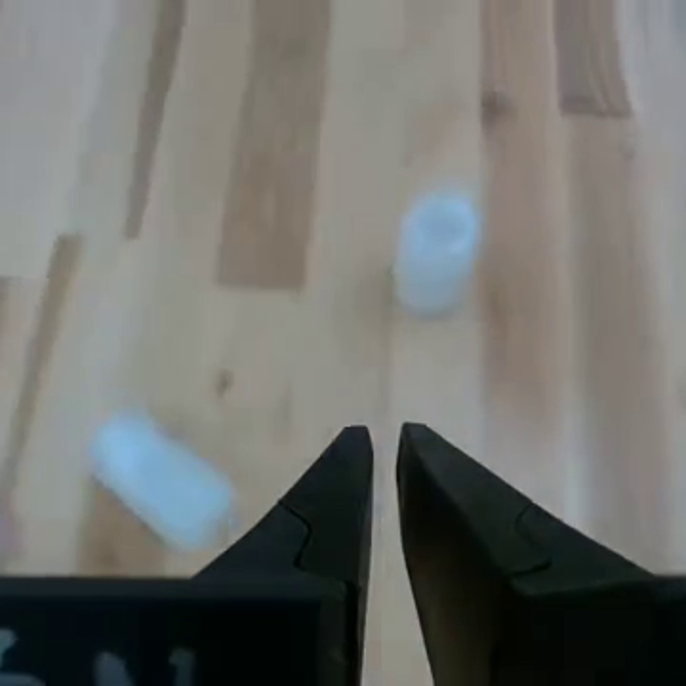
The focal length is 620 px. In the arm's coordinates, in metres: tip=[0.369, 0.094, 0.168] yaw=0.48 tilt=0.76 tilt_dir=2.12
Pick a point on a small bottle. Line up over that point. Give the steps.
Small bottle: pixel (441, 231)
Going straight down, the gripper lands at: (374, 544)
Gap right in the image ≈ 0.029 m
Gap up in the image ≈ 0.116 m
Image right, in the arm's axes = (cos(yaw), sin(yaw)) = (cos(0.48), sin(0.48)) = (0.887, 0.462)
Image up, in the arm's axes = (-sin(yaw), cos(yaw)) = (-0.462, 0.887)
Move = gap right × image right + gap up × image up = 0.029 × (0.887, 0.462) + 0.116 × (-0.462, 0.887) = (-0.028, 0.116) m
Target = tip + move = (0.369, 0.094) + (-0.028, 0.116) = (0.341, 0.210) m
Distance to move = √((-0.028)² + 0.116²) = 0.119 m
Already lined up (within 0.02 m)? 0.119 ≥ 0.02, so no
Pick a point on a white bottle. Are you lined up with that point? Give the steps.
White bottle: pixel (170, 486)
Going straight down, the gripper lands at: (374, 544)
Gap right in the image ≈ -0.083 m
Gap up in the image ≈ 0.020 m
Image right, in the arm's axes = (cos(yaw), sin(yaw)) = (cos(0.48), sin(0.48)) = (0.887, 0.462)
Image up, in the arm's axes = (-sin(yaw), cos(yaw)) = (-0.462, 0.887)
Move = gap right × image right + gap up × image up = -0.083 × (0.887, 0.462) + 0.020 × (-0.462, 0.887) = (-0.083, -0.021) m
Target = tip + move = (0.369, 0.094) + (-0.083, -0.021) = (0.286, 0.073) m
Distance to move = √((-0.083)² + (-0.021)²) = 0.086 m
Lined up (within 0.02 m)? 0.086 ≥ 0.02, so no
